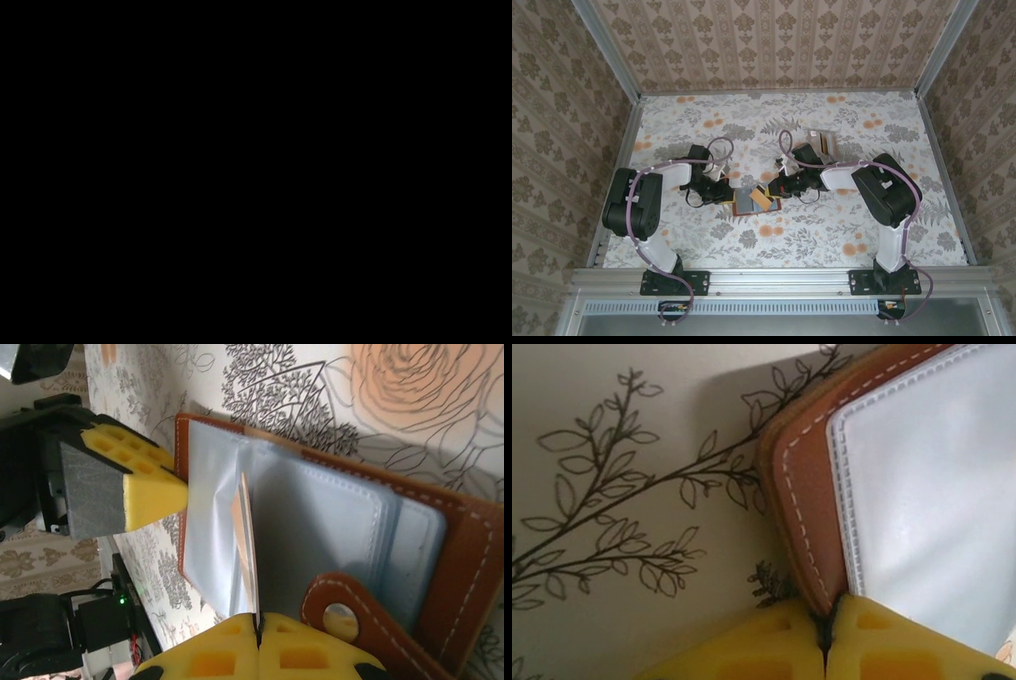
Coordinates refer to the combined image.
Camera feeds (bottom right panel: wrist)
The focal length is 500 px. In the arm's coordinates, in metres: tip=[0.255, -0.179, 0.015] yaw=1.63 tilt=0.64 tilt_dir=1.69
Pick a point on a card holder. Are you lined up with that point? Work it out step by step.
Card holder: at (799, 478)
Where the gripper would land, going straight down: (811, 609)
Gap right in the picture ≈ -0.008 m
Gap up in the picture ≈ 0.036 m
Picture right, in the arm's axes = (cos(yaw), sin(yaw)) = (cos(1.63), sin(1.63)) = (-0.059, 0.998)
Picture up, in the arm's axes = (-sin(yaw), cos(yaw)) = (-0.998, -0.059)
Move = gap right * picture right + gap up * picture up = -0.008 * (-0.059, 0.998) + 0.036 * (-0.998, -0.059) = (-0.035, -0.010) m
Goal = tip + move = (0.255, -0.179) + (-0.035, -0.010) = (0.220, -0.189) m
Distance to move = sqrt((-0.035)^2 + (-0.010)^2) = 0.036 m
Lined up (within 0.02 m)? 0.036 >= 0.02, so no
